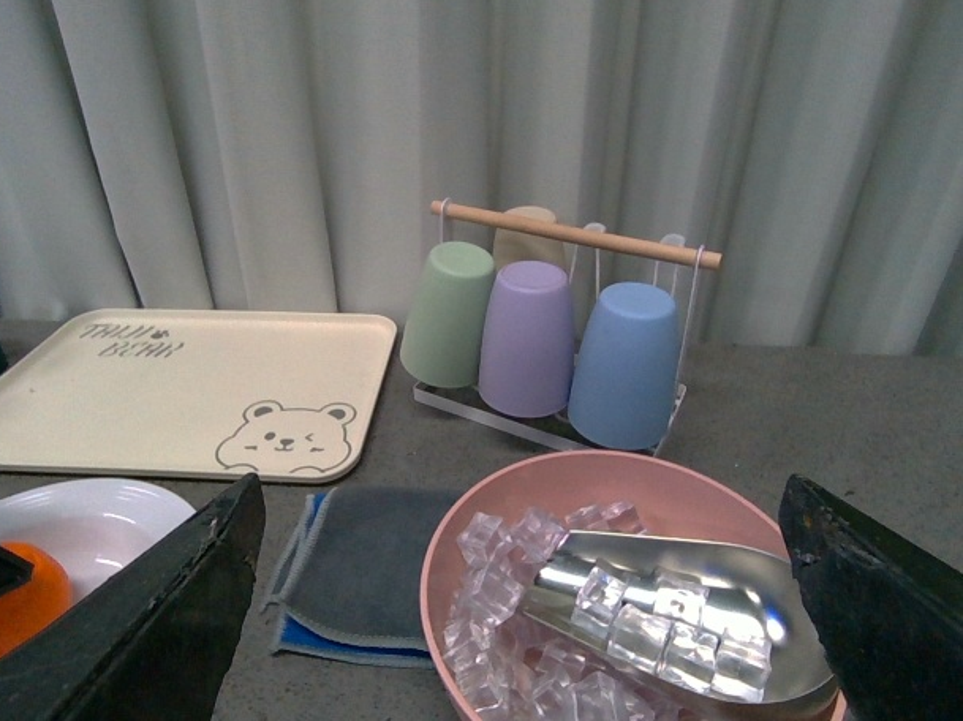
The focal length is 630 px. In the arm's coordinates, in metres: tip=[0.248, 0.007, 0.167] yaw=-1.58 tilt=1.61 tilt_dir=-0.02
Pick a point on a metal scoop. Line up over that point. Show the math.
Metal scoop: pixel (753, 590)
Going straight down, the gripper lands: below the picture
Error right in the picture ~ 0.132 m
Error up in the picture ~ 0.138 m
Picture right, in the arm's axes = (cos(yaw), sin(yaw)) = (cos(-1.58), sin(-1.58)) = (-0.009, -1.000)
Picture up, in the arm's axes = (-sin(yaw), cos(yaw)) = (1.000, -0.009)
Move = error right * picture right + error up * picture up = 0.132 * (-0.009, -1.000) + 0.138 * (1.000, -0.009) = (0.137, -0.133) m
New position = tip + move = (0.248, 0.007) + (0.137, -0.133) = (0.385, -0.126) m
Length of the move = sqrt(0.137**2 + (-0.133)**2) = 0.191 m
Lined up already (within 0.02 m)? 0.191 >= 0.02, so no
